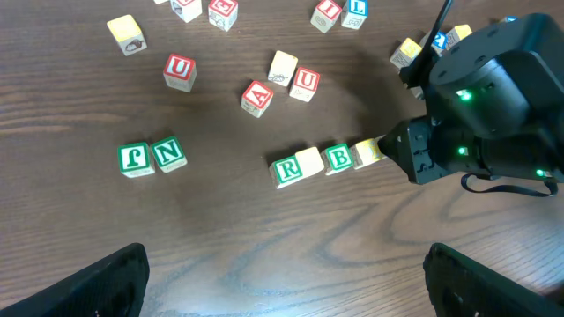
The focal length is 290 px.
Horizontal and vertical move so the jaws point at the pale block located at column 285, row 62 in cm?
Right: 0.1 centimeters, up: 2.1 centimeters.
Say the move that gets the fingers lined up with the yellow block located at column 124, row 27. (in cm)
Left: 19.2 centimeters, up: 6.4 centimeters.
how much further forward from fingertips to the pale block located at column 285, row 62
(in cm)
32.3 centimeters.
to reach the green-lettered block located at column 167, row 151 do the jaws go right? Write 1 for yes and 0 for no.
0
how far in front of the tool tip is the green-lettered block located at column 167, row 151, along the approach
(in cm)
21.7 centimeters.
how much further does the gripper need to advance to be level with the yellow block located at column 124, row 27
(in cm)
30.5 centimeters.
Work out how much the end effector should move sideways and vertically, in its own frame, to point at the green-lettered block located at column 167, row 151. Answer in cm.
Left: 12.8 centimeters, down: 6.0 centimeters.
